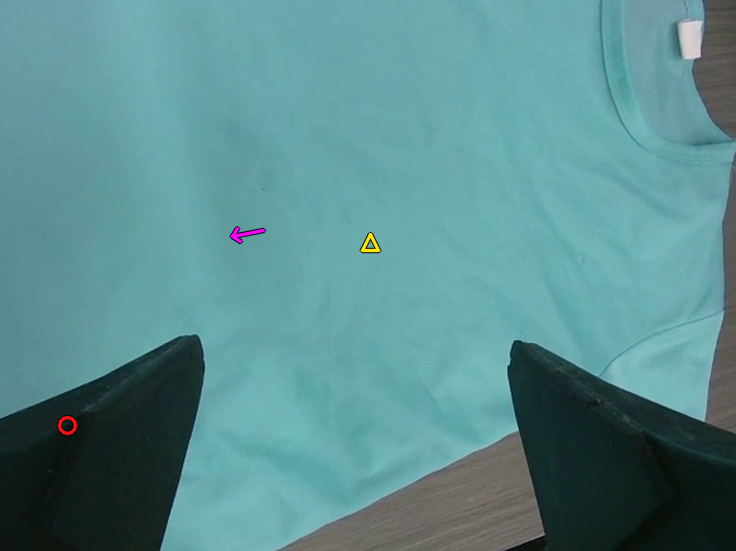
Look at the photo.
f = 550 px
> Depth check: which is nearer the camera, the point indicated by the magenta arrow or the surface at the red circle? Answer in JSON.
{"answer": "surface at the red circle"}
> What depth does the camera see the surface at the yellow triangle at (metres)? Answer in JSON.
{"answer_m": 0.341}
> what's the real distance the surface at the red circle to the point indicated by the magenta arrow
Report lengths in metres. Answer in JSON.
{"answer_m": 0.239}
